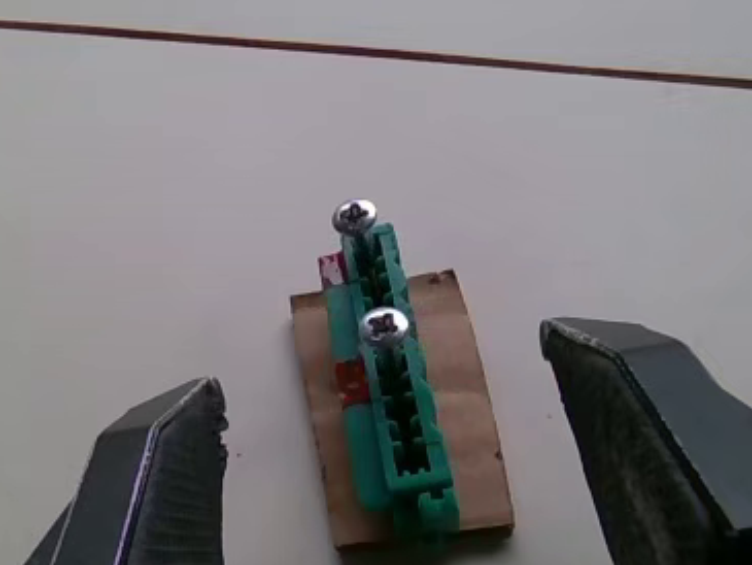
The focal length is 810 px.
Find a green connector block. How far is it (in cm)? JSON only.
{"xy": [411, 464], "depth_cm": 10.1}
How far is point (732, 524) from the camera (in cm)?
6.1
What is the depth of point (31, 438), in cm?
11.7
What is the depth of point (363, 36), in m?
0.161
